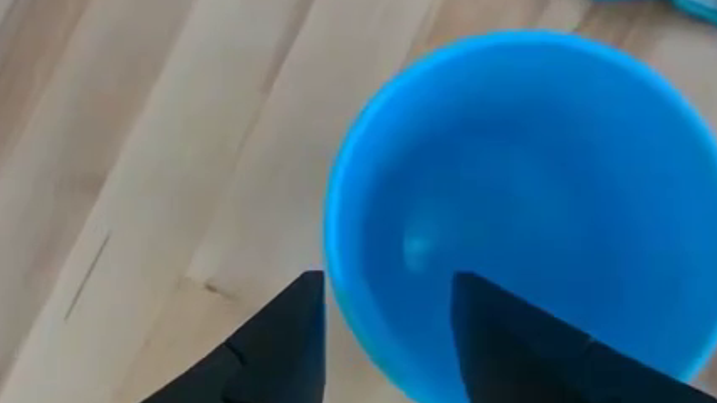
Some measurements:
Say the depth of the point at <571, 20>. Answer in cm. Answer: ~21.2 centimeters
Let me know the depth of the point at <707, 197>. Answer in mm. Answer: ~113 millimeters
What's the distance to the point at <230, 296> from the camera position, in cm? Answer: ~20.7 centimeters
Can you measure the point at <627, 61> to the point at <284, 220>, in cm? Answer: ~13.3 centimeters
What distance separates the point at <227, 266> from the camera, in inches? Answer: ~8.2 inches
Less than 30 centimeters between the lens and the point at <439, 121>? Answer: Yes
